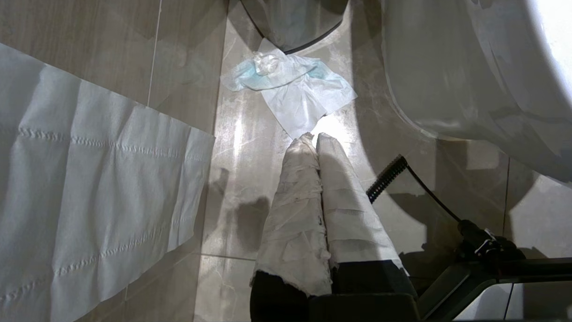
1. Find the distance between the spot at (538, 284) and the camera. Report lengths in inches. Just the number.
14.7
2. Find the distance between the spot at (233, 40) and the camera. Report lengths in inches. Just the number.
25.7
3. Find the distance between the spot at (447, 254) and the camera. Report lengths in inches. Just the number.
24.8
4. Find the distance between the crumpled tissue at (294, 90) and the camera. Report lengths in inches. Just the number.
24.9
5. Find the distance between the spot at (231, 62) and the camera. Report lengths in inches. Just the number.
25.5
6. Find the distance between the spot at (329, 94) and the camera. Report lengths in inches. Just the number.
25.0
